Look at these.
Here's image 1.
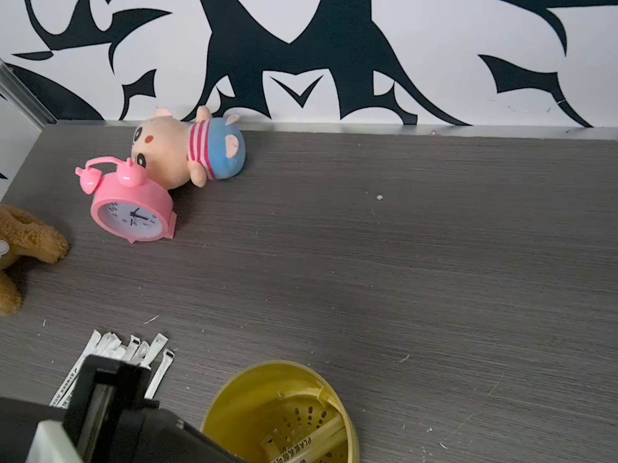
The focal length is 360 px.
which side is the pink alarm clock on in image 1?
Left
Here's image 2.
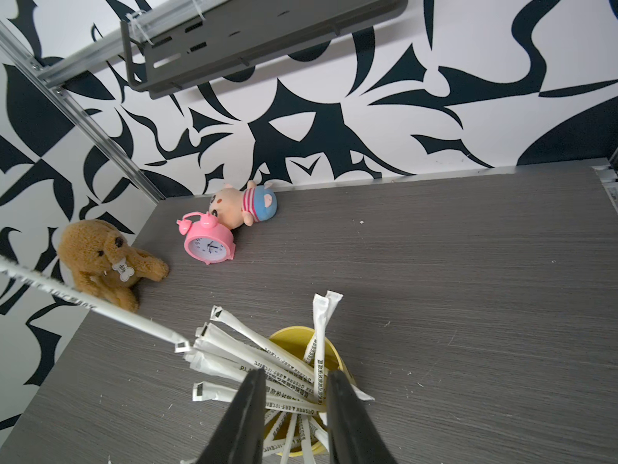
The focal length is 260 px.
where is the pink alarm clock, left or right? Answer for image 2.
Left
